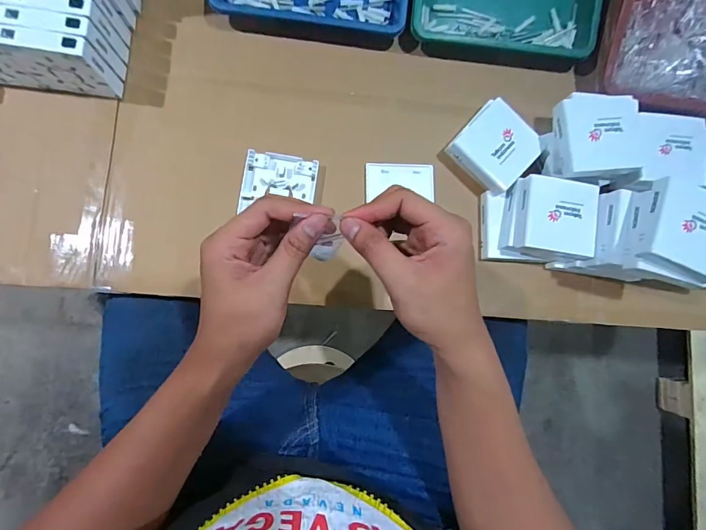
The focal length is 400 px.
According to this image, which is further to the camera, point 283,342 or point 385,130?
point 283,342

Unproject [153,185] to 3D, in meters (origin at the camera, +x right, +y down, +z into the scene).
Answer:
(-0.245, -0.098, 0.486)

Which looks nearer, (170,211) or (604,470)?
(170,211)

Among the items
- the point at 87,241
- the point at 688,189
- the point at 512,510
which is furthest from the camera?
the point at 87,241

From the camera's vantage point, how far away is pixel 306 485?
13.19 inches

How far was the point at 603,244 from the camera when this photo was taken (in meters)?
0.439

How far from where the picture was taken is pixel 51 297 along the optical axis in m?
1.144

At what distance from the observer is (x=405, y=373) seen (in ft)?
1.523

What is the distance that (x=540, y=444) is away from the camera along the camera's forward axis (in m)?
1.339

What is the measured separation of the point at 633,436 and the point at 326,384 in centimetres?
123.9

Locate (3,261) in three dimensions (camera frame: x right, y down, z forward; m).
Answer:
(-0.402, -0.004, 0.455)

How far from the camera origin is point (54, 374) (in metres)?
1.166

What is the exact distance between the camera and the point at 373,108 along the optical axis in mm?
495

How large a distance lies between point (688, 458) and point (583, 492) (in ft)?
1.049

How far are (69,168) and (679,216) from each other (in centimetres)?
66.5

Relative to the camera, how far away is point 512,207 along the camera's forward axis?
1.549 feet

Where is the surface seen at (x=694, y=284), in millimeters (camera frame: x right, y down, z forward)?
(350, 20, 406)

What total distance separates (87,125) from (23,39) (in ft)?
0.327

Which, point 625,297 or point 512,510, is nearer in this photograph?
point 512,510

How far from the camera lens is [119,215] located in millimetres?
473

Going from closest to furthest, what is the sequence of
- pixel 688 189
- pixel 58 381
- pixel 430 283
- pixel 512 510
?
pixel 430 283 < pixel 512 510 < pixel 688 189 < pixel 58 381

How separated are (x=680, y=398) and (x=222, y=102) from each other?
1.442m

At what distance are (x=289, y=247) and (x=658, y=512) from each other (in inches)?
60.76
